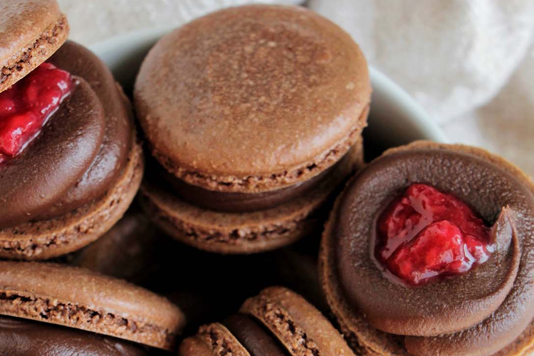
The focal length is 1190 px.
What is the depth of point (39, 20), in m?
0.209
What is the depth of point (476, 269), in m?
0.216
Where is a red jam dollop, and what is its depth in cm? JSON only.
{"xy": [430, 235], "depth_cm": 21.4}
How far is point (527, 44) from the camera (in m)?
0.281
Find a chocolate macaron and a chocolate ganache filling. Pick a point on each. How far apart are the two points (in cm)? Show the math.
Chocolate macaron: at (249, 124), depth ~ 22.3 cm
Chocolate ganache filling: at (247, 196), depth ~ 22.9 cm
Difference in the image plane ~ 1.3 cm
Depth difference = 22.9 - 22.3 = 0.6 cm
Total distance = sqrt(difference in the image plane**2 + depth difference**2) = sqrt(1.3**2 + 0.6**2) = 1.4 cm
